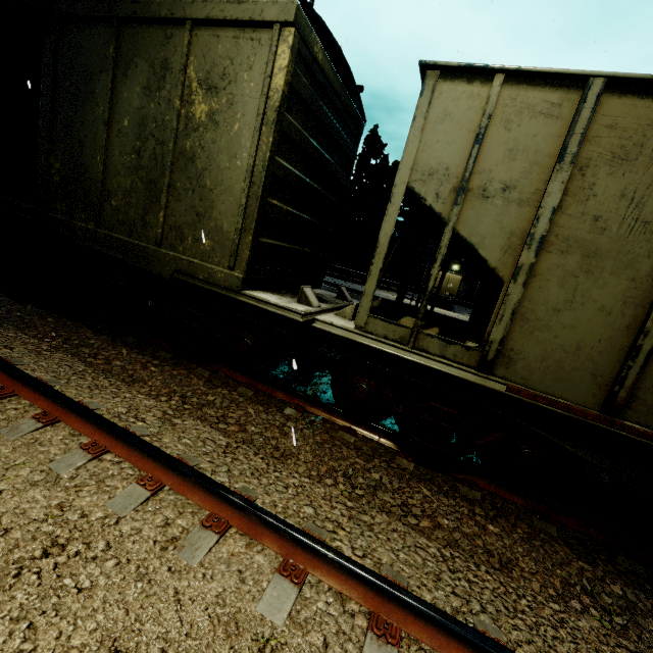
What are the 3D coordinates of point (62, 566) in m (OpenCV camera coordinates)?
(-1.65, 1.50, 2.04)

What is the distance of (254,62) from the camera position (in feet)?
13.1

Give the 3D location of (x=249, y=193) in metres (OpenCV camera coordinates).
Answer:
(-1.00, -1.72, 4.22)

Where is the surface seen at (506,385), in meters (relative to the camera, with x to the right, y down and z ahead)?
(1.89, 0.62, 3.43)

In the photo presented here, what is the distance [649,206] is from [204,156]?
16.1ft

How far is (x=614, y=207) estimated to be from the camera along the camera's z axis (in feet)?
9.71

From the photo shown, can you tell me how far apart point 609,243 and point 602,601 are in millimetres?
3226

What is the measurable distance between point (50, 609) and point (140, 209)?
4.72 meters

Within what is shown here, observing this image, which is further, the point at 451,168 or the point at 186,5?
the point at 186,5

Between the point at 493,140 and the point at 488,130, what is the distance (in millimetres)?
115

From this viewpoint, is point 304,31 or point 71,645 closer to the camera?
point 71,645

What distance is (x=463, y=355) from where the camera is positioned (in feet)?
11.7

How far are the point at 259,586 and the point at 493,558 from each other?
7.43ft

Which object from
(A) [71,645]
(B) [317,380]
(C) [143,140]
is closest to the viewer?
(A) [71,645]

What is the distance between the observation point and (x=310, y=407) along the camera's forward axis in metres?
4.72

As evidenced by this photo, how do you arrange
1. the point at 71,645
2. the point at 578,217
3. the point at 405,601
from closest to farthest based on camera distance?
1. the point at 71,645
2. the point at 405,601
3. the point at 578,217

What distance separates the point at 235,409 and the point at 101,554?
2240 millimetres

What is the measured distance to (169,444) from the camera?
3.35 metres

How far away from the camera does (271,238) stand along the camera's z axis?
4781mm

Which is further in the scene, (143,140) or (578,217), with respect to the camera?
(143,140)

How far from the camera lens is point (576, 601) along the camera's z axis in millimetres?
2871

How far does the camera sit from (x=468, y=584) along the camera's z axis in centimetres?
272

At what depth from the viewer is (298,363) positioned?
6.57 metres
